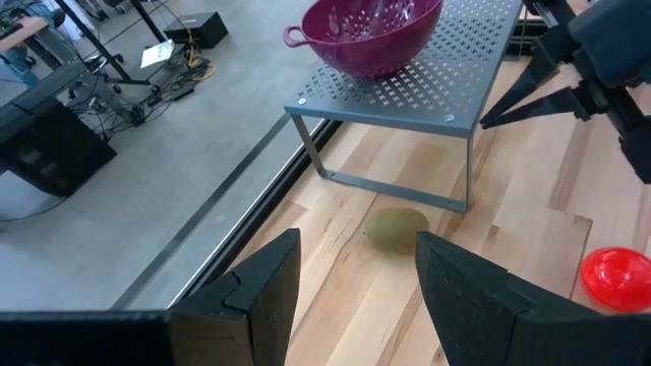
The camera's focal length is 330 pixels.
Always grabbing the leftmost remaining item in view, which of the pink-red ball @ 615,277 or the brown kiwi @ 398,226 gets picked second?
the pink-red ball
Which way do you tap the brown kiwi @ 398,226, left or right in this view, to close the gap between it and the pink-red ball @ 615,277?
right
